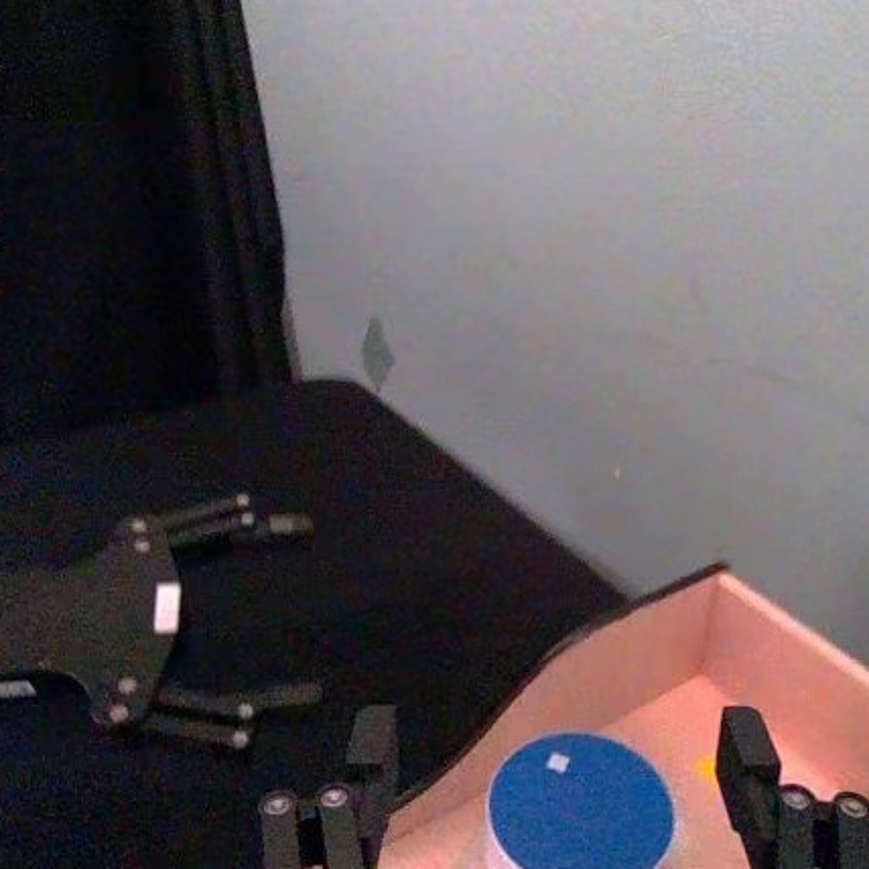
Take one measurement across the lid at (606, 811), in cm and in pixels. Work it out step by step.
Actual span ≈ 5.1 cm
Edges: (490, 811), (675, 811)
Span in the image = 675 - 490 = 185 px
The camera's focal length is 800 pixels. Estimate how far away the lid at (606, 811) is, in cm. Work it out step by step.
Depth = focal length · actual span / span in the image = 800 · 5.1 / 185 = 22.1 cm
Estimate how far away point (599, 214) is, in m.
0.449
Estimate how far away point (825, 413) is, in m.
0.365
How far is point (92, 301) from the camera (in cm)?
79.1
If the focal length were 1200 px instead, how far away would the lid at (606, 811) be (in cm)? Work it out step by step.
Depth = focal length · actual span / span in the image = 1200 · 5.1 / 185 = 33.1 cm
